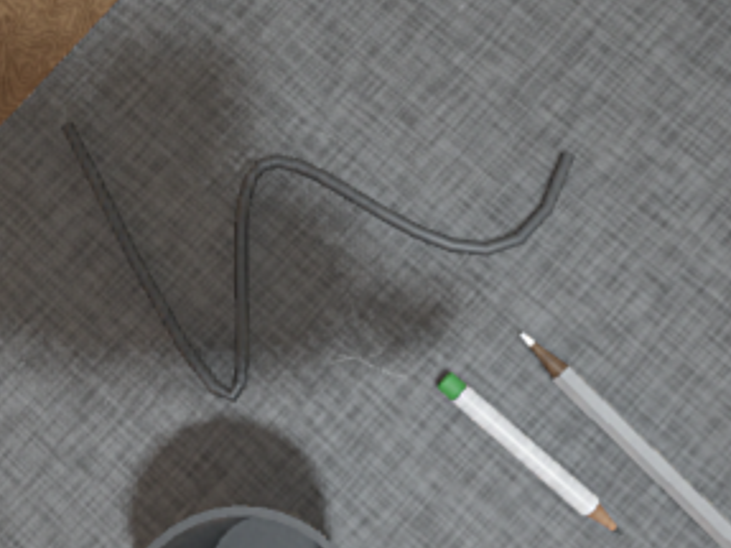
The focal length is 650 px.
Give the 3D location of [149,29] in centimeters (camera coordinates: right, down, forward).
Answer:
(-11.1, -12.3, 33.6)

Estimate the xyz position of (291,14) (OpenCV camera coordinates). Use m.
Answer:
(-0.039, -0.129, 0.341)

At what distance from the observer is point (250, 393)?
0.299 m

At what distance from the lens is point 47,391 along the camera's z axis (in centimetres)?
29.4

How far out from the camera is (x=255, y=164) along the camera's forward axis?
31.7 centimetres

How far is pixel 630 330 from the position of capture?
0.315 m

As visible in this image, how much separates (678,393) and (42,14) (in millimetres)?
664

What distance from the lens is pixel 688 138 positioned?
336mm

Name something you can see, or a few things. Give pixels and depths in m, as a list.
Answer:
- pen [525, 449]: 0.290 m
- pencil [658, 467]: 0.292 m

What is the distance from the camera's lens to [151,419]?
0.963ft

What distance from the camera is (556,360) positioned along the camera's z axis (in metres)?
0.301

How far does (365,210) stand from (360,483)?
12.8cm

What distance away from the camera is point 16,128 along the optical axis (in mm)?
321
